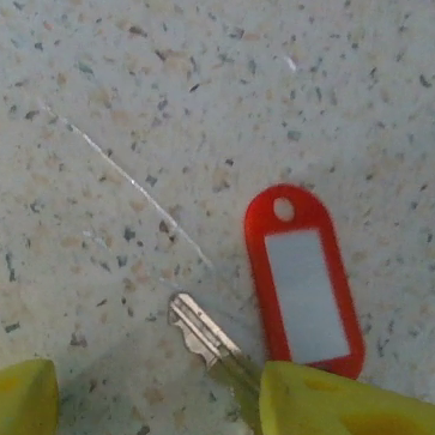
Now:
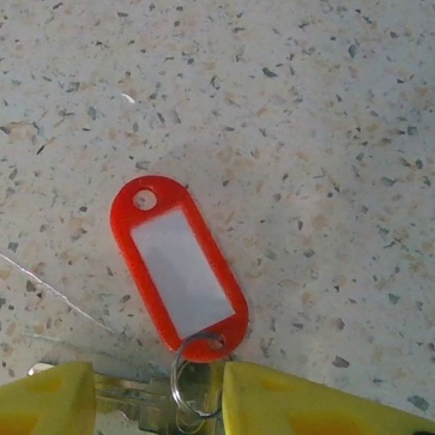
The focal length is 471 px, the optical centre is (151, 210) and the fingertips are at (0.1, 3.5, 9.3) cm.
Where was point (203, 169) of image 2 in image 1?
[350, 157]
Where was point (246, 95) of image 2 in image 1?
[401, 96]
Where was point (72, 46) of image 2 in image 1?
out of view
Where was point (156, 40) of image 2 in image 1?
[325, 12]
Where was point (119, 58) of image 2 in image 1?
[286, 18]
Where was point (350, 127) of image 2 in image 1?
out of view
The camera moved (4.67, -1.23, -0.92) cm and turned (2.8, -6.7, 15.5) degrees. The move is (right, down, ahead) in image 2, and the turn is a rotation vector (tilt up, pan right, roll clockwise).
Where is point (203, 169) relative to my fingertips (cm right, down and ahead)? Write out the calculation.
In image 1: (350, 157)
Lens distortion: small
Corrected for the turn = (350, 157) rotated by (-2.8, 6.7, -15.5) degrees = (396, 116)
Parallax in x = 396 - 203 = 193 px
Pixels from centre = 396 - 151 = 245 px
Depth = (focal length * move right - pixels from centre * move ahead) / parallax = (471 * 4.67 - 245 * (-0.92)) / 193 = (2199.57 - (-225.4)) / 193 = 2424.97 / 193 = 12.6 cm
Right of the camera = (x - centre x) * depth / focal length = (203 - 151) * 12.6 / 471 = 1.4 cm
Down from the camera = (y - centre y) * depth / focal length = (169 - 210) * 12.6 / 471 = -1.1 cm
From the fingertips = (right, down, depth) - fingertips = (1.4, -1.1, 12.6) - (0.1, 3.5, 9.3) = (1.3, -4.6, 3.3) cm
Between the fingers? no
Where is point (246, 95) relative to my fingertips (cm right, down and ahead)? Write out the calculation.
In image 1: (401, 96)
Lens distortion: small
Corrected for the turn = (401, 96) rotated by (-2.8, 6.7, -15.5) degrees = (432, 40)
Parallax in x = 432 - 246 = 186 px
Pixels from centre = 432 - 151 = 281 px
Depth = (focal length * move right - pixels from centre * move ahead) / parallax = (471 * 4.67 - 281 * (-0.92)) / 186 = (2199.57 - (-258.52)) / 186 = 2458.09 / 186 = 13.2 cm
Right of the camera = (x - centre x) * depth / focal length = (246 - 151) * 13.2 / 471 = 2.7 cm
Down from the camera = (y - centre y) * depth / focal length = (95 - 210) * 13.2 / 471 = -3.2 cm
From the fingertips = (right, down, depth) - fingertips = (2.7, -3.2, 13.2) - (0.1, 3.5, 9.3) = (2.6, -6.7, 3.9) cm
Between the fingers? no
